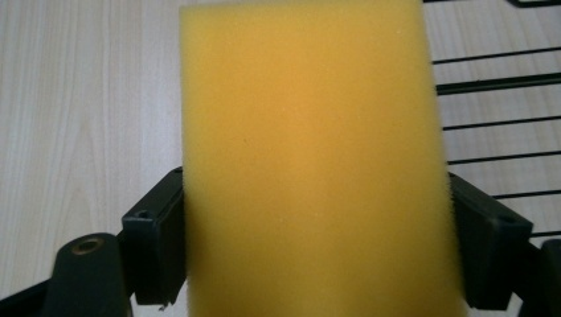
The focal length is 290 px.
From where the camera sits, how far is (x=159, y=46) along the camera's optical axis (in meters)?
0.196

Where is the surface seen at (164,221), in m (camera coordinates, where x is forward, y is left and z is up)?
(0.066, 0.027, -0.015)

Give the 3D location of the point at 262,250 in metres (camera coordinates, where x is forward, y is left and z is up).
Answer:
(0.068, 0.004, -0.022)

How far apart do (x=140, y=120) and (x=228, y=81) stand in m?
0.134

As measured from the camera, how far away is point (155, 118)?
0.600ft

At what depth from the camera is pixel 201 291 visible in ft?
0.232

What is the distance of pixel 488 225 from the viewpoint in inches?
2.51

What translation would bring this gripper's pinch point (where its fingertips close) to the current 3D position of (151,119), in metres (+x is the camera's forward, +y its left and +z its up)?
(0.070, 0.091, 0.031)

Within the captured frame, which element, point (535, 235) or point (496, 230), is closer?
point (496, 230)

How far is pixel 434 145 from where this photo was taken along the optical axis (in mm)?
74

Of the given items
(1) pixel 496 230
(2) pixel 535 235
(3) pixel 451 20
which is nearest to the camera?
(1) pixel 496 230

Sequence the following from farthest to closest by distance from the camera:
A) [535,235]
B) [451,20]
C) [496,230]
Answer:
1. [451,20]
2. [535,235]
3. [496,230]

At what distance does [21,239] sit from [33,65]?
117 mm

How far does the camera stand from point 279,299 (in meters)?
0.067

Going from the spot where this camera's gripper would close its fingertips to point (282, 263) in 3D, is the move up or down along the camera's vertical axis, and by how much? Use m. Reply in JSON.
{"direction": "down", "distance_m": 0.018}

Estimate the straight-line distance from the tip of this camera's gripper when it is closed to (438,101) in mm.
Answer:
117

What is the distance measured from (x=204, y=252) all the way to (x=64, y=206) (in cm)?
15.0

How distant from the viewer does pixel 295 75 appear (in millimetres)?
72

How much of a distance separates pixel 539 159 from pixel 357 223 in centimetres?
16.4

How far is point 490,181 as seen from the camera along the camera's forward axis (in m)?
0.163

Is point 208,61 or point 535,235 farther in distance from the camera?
point 535,235

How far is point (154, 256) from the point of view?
0.215 feet

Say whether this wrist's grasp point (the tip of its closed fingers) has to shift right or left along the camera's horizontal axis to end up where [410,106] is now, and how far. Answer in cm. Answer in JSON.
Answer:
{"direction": "right", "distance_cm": 2.4}

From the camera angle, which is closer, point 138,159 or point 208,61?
point 208,61

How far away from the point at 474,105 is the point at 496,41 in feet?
0.161

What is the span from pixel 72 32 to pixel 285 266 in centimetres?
23.0

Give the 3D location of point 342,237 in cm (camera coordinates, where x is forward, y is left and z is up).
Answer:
(6.8, -1.5, -1.9)
